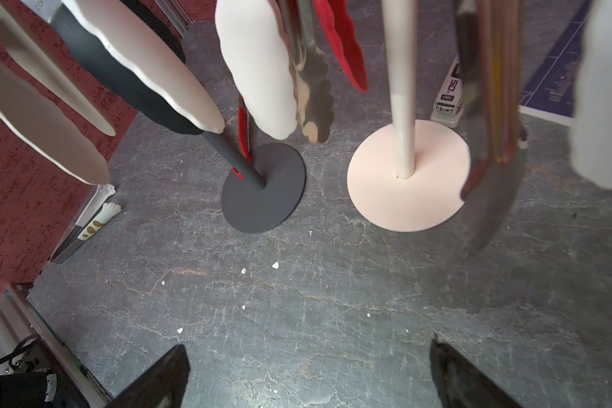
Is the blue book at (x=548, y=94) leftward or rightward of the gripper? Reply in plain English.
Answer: Relative to my fingers, the blue book at (x=548, y=94) is on my right.
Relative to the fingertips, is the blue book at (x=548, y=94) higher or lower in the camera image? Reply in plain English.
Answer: The blue book at (x=548, y=94) is higher in the camera image.
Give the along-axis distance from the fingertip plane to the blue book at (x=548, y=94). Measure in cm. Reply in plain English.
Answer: The forward offset of the blue book at (x=548, y=94) from the gripper's fingertips along the gripper's pointing direction is 23.3 centimeters.
